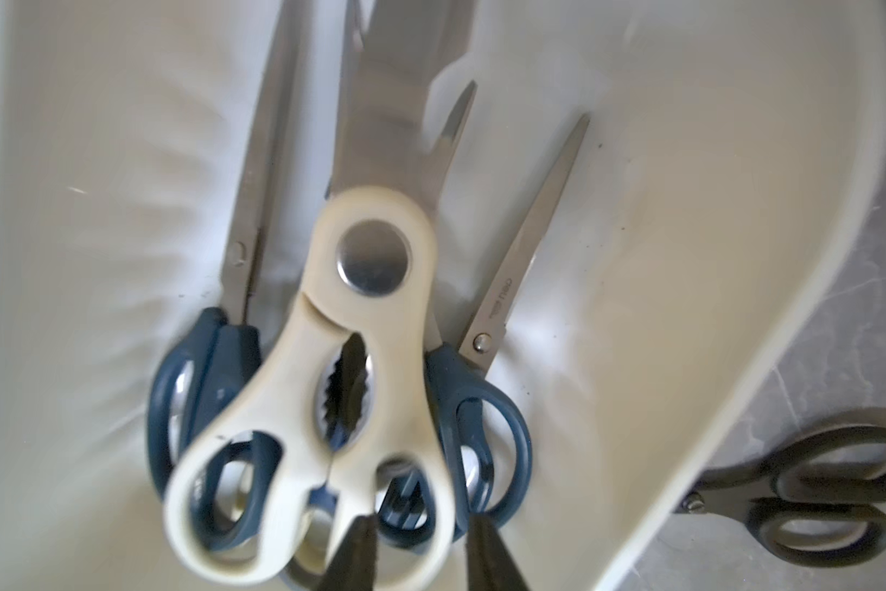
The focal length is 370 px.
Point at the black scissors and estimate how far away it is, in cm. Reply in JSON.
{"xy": [782, 489], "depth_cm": 17.0}
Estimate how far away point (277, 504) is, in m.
0.112
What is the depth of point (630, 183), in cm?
13.2
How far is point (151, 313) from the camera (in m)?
0.136
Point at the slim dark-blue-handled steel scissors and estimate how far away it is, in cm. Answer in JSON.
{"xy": [210, 364], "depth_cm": 11.6}
